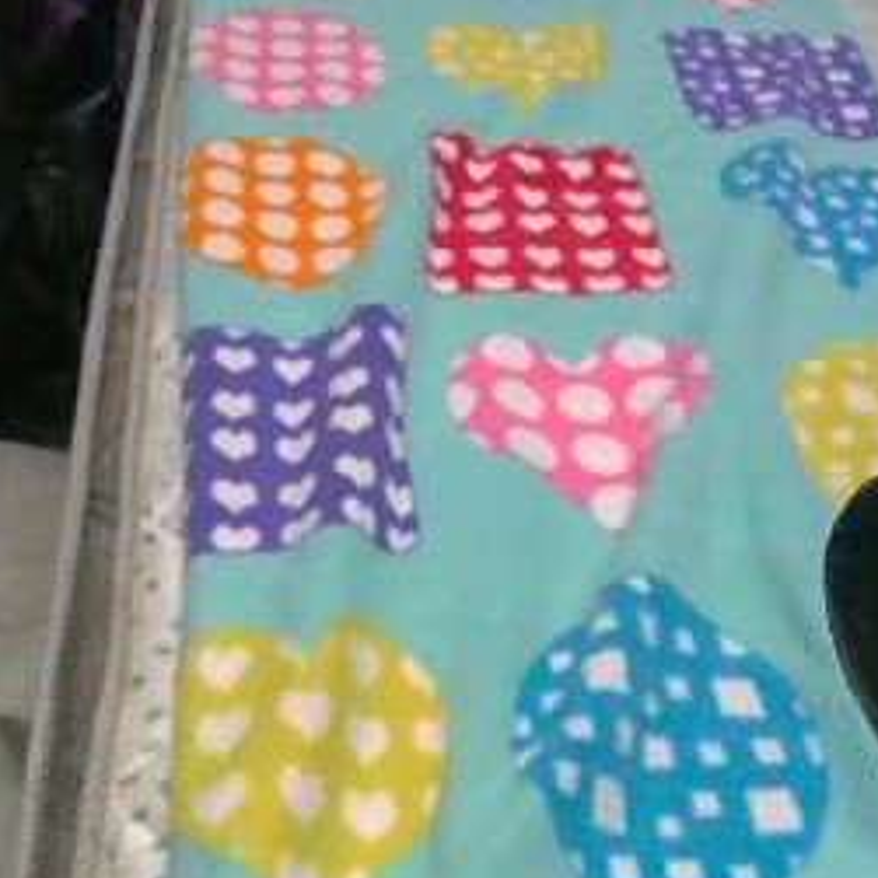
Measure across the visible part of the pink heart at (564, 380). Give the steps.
True size ≈ 9.7 cm
Edge pixels: (497, 336), (658, 443)
Apparent size = √((658 - 497)² + (443 - 336)²) = 193 px
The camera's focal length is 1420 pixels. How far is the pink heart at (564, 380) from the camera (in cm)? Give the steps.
Distance = focal length · true size / apparent size = 1420 · 9.7 / 193 = 71.4 cm
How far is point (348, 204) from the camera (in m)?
0.78
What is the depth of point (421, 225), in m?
0.77
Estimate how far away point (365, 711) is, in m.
0.52
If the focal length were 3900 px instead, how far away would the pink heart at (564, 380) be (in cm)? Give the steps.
Distance = focal length · true size / apparent size = 3900 · 9.7 / 193 = 196.0 cm
